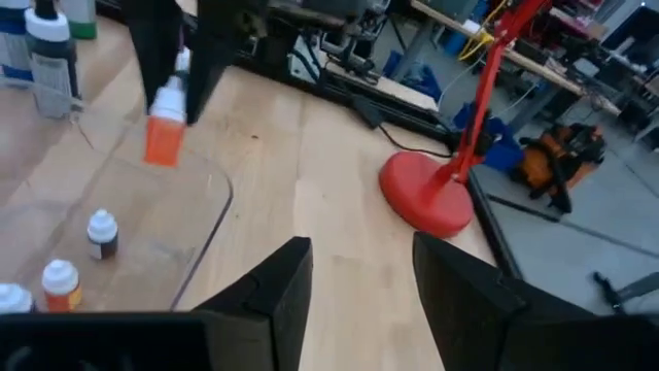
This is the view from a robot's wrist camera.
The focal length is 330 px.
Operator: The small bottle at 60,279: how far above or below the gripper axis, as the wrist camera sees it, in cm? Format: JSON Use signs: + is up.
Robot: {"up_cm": -6.4}
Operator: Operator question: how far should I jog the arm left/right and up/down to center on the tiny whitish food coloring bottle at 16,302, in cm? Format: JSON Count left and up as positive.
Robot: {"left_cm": 18.7, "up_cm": -6.9}
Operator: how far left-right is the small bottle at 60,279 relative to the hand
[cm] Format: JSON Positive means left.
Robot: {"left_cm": 17.3}
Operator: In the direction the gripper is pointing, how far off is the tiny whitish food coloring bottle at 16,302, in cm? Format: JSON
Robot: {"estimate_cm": 5.3}
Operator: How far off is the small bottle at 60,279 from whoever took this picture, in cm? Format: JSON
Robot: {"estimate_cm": 19.5}
